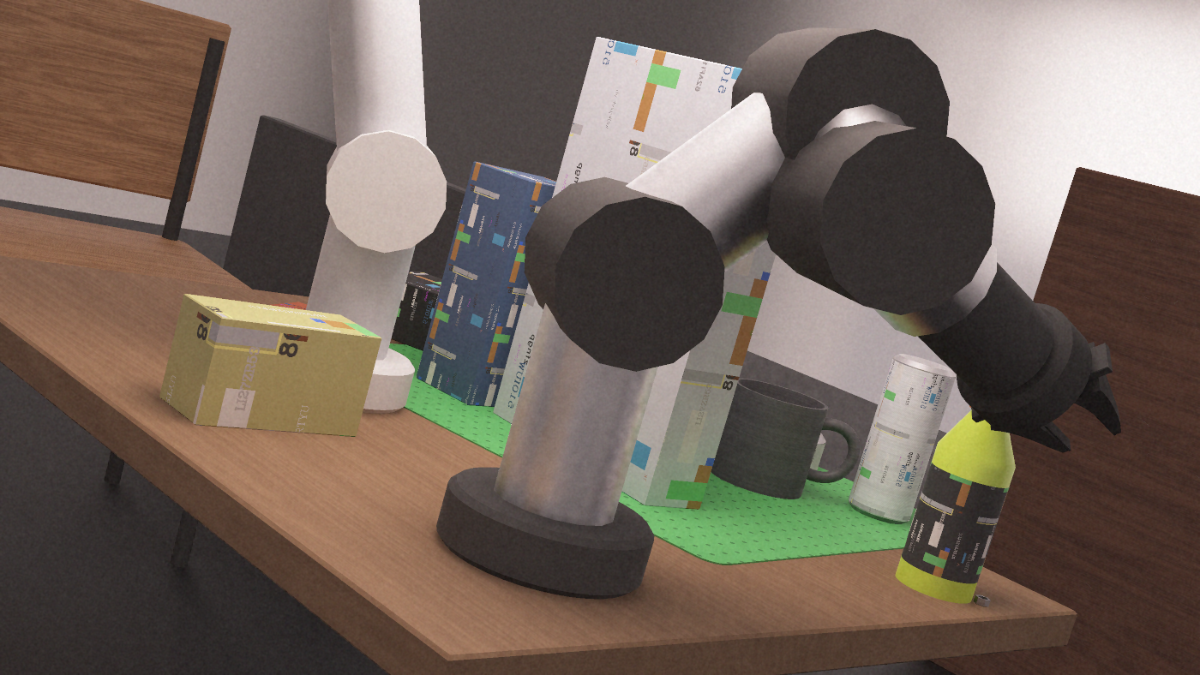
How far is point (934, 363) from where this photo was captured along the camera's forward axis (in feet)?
4.099

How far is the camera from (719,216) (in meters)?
0.828

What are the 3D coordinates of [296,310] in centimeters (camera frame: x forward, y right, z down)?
(103.9, -21.0, -1.9)

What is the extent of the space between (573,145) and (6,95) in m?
1.599

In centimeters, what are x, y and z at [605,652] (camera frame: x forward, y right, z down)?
(77.5, 0.3, 16.2)

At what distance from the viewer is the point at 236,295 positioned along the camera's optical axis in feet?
4.683

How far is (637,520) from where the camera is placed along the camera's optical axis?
0.894 m

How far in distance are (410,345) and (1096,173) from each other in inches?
74.20

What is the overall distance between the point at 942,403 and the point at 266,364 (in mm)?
555

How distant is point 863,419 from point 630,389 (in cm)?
519.0

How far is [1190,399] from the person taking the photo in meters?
2.715

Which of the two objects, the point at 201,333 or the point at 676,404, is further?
the point at 676,404

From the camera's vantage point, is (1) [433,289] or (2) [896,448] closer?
(2) [896,448]

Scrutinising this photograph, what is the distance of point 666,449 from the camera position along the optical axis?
42.02 inches

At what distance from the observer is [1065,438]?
95.1cm

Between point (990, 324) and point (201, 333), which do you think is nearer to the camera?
point (990, 324)

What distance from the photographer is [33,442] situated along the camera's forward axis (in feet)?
9.286
